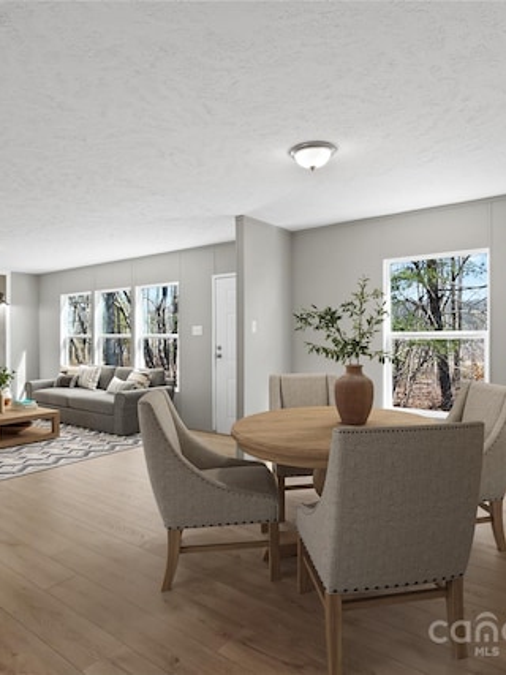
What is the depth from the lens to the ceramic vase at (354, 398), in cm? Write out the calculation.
Edge pixels: (354, 363), (354, 426)
Physical size across the line of sight ≈ 33.7 cm
Apparent size = 426 - 363 = 63 px
Focal length ≈ 470 px
Distance from the camera = focal length × physical size / apparent size = 470 × 33.7 / 63 = 251.4 cm
